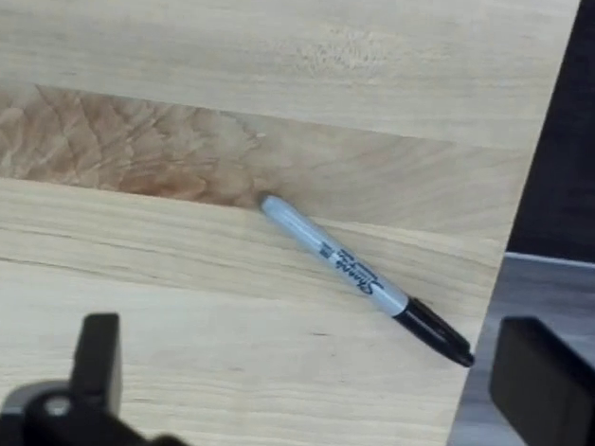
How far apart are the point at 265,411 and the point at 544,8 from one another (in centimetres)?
22.5

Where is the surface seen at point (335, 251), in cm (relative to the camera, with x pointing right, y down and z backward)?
(1.7, 1.3, -32.6)

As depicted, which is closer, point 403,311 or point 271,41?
point 271,41

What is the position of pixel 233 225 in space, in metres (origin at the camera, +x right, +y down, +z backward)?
(-0.030, 0.001, -0.323)

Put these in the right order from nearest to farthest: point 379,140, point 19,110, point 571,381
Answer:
point 571,381, point 19,110, point 379,140

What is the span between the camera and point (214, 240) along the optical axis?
323mm

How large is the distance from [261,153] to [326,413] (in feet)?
0.457

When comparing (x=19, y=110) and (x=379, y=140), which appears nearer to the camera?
(x=19, y=110)

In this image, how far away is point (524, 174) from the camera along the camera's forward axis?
1.148ft

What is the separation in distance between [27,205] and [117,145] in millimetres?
49

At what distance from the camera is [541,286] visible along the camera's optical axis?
54.98 inches

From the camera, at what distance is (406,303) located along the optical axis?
0.341 metres

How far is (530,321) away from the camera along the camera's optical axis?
158 millimetres

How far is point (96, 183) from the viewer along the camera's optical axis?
0.304 m

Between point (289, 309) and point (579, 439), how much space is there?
0.694ft

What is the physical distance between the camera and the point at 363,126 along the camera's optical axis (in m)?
0.326

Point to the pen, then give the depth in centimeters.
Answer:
[365,278], 33.2 centimeters

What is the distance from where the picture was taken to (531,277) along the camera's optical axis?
4.550 feet
